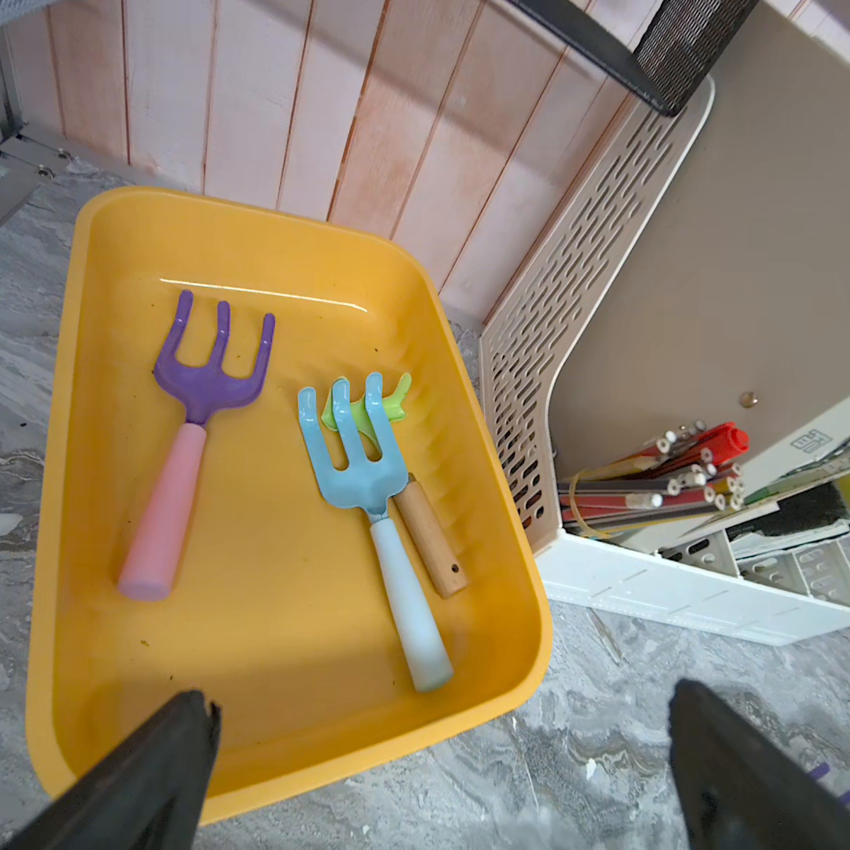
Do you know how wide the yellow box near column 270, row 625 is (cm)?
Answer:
~24.4 centimetres.
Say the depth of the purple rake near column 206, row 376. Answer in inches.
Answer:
~13.1 inches.
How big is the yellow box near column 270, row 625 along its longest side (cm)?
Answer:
~34.8 centimetres.
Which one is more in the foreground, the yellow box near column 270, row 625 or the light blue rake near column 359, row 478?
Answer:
The yellow box.
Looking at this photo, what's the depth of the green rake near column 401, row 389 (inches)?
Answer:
~15.1 inches.
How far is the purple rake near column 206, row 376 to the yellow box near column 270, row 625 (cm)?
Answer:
~16.6 centimetres.
